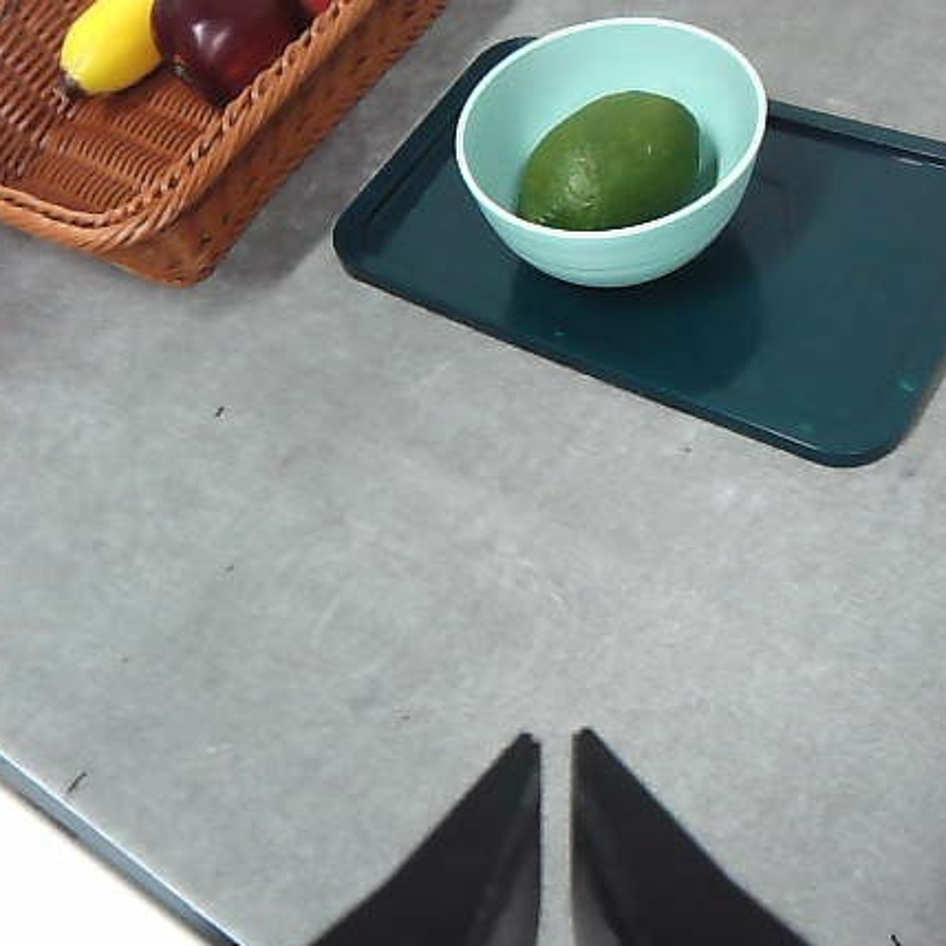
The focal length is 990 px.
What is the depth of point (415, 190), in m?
0.468
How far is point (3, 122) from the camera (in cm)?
50.2
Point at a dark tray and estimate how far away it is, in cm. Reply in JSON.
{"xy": [865, 289], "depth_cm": 39.9}
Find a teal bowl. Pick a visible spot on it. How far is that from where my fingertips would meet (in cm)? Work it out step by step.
Where the fingertips would meet: pixel (559, 765), depth ~ 12.3 cm
Teal bowl: pixel (711, 89), depth ~ 40.7 cm
Ahead = object depth - fingertip depth = 40.7 - 12.3 = 28.4 cm
Right of the fingertips ~ 6.4 cm
Down from the fingertips ~ -20.8 cm
Straight-line distance = sqrt(ahead**2 + right**2 + down**2) = sqrt(28.4**2 + 6.4**2 + (-20.8)**2) = 35.8 cm
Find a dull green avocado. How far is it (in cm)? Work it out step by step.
Position in the image: (609, 157)
Edges: (528, 160), (700, 160)
Apparent size = 700 - 528 = 172 px
Real size ~ 6.8 cm
Depth = focal length * real size / apparent size = 990 * 6.8 / 172 = 39.1 cm
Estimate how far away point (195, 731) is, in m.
0.352
